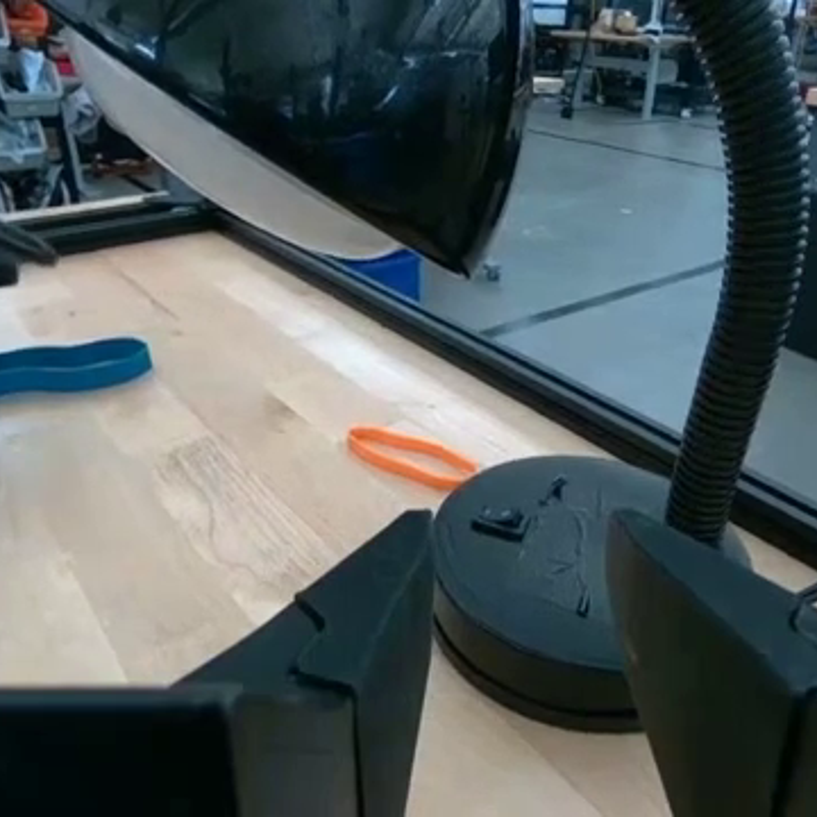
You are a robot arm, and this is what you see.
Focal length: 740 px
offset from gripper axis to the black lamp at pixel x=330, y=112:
Left 3.5 cm, up 6.1 cm
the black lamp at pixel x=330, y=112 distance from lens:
15.0 cm
